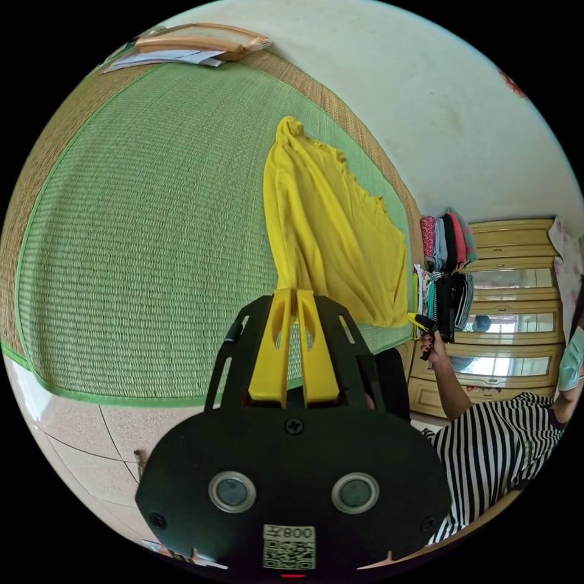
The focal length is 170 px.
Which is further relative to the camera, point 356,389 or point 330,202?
point 330,202

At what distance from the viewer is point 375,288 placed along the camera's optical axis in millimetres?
369

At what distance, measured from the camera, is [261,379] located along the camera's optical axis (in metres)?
0.066

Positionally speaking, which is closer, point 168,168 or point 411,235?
point 168,168

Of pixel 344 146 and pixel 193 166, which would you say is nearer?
pixel 193 166

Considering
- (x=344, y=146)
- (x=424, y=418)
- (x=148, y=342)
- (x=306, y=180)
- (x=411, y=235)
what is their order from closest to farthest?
(x=148, y=342), (x=306, y=180), (x=344, y=146), (x=411, y=235), (x=424, y=418)

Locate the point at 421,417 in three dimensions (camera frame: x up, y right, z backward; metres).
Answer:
(-1.195, 1.250, -1.160)

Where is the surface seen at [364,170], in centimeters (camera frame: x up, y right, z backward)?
(39.4, 21.5, -42.3)

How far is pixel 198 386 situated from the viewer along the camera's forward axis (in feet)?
0.479

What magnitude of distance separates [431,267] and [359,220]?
3.609 ft

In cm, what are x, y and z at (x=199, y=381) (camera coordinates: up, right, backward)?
(-8.8, -10.1, -14.8)

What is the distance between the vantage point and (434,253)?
0.911 meters

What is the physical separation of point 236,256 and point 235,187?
0.089m

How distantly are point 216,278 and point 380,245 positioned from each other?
0.412 m

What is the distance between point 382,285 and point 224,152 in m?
0.427

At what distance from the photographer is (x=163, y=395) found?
122 mm

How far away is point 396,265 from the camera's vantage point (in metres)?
0.489

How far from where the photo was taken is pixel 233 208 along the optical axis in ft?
0.578

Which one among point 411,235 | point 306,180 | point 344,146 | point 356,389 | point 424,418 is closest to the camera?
point 356,389

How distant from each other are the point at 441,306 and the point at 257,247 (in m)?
0.841

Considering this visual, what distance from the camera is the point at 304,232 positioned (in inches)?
8.51

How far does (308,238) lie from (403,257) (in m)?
0.497

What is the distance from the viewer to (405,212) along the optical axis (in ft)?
2.356
